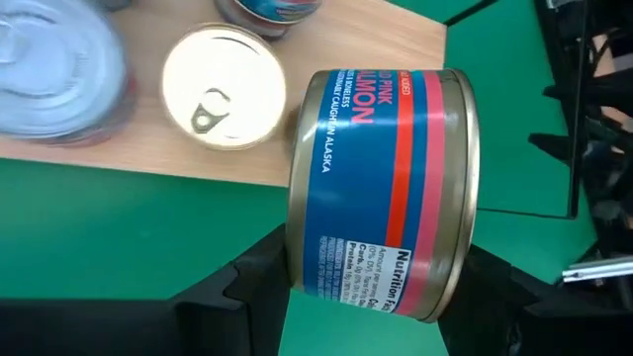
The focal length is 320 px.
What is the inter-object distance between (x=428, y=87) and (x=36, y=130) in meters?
0.185

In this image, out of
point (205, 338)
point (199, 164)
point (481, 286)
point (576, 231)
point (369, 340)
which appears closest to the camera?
point (205, 338)

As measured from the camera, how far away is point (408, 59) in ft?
1.055

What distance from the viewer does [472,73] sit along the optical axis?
0.422 m

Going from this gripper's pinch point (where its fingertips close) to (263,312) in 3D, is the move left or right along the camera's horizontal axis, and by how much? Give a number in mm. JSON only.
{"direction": "left", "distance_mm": 22}

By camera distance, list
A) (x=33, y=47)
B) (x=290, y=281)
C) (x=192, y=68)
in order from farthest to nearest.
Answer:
(x=192, y=68) > (x=33, y=47) > (x=290, y=281)

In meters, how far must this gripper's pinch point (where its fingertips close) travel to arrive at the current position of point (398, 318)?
0.321

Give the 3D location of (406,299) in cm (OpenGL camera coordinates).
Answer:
(2.3, -3.2, -8.5)

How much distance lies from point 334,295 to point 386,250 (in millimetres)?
22

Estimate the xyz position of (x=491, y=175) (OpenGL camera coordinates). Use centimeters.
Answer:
(23.8, 0.8, -44.2)

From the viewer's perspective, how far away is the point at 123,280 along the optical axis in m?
0.266

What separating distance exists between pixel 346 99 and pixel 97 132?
0.178 meters

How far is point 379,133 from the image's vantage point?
0.257 ft

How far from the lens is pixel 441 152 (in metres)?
0.076

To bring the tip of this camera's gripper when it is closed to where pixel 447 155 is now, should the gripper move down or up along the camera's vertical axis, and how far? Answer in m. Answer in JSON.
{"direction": "up", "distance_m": 0.025}

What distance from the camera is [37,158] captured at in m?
0.210

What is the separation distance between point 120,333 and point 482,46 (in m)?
0.502

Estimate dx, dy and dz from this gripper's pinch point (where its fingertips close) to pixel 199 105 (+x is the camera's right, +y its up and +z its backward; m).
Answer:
(-0.089, 0.069, -0.101)

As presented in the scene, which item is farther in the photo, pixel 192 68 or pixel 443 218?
pixel 192 68

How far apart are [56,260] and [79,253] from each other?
0.015 m

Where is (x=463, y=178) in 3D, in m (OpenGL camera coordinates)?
(0.034, 0.001, -0.075)

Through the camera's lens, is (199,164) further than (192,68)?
Yes

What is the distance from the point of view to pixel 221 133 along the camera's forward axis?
0.217 m

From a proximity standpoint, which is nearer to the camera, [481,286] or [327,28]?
[481,286]

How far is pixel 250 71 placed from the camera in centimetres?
22.0

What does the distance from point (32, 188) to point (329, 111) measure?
0.273 m

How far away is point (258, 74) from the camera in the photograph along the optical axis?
8.74 inches
